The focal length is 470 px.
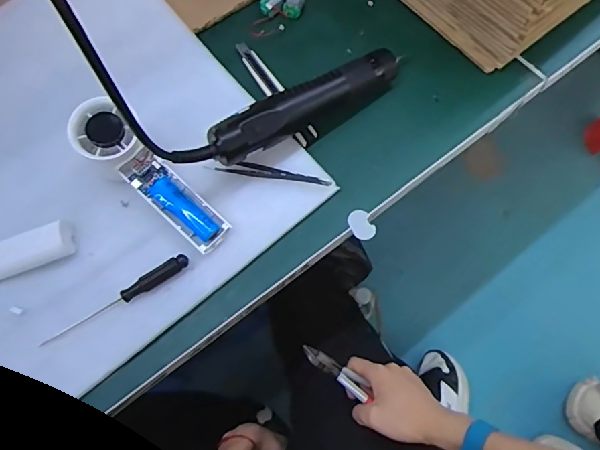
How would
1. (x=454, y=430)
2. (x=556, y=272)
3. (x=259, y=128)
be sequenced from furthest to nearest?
(x=556, y=272), (x=454, y=430), (x=259, y=128)

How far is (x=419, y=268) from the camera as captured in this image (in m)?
1.176

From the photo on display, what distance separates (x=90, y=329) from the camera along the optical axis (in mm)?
392

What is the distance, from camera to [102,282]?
0.407 metres

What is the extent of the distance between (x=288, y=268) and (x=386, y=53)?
22.9 centimetres

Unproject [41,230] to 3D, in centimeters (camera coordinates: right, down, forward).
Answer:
(-22.4, 0.4, 41.1)

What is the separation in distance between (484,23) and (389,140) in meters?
0.148

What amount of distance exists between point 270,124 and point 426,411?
325 millimetres

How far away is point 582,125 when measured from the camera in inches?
50.14

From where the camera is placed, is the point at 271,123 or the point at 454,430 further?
the point at 454,430

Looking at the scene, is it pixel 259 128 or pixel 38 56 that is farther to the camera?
pixel 38 56

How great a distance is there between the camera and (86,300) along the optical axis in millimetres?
400

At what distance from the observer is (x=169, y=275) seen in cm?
40.2

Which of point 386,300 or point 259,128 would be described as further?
point 386,300

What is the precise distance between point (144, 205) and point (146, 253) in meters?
0.046

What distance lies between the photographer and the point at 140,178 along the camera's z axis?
41.0 centimetres

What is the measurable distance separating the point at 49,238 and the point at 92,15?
0.890ft

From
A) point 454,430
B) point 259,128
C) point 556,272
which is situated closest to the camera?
point 259,128

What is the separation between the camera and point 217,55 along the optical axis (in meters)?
0.485

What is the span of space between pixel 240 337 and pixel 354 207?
714 millimetres

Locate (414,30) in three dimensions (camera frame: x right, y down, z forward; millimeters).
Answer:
(122, -209, 507)

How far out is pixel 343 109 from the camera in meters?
0.455

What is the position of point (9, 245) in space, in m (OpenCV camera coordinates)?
(-0.253, 0.018, 0.412)
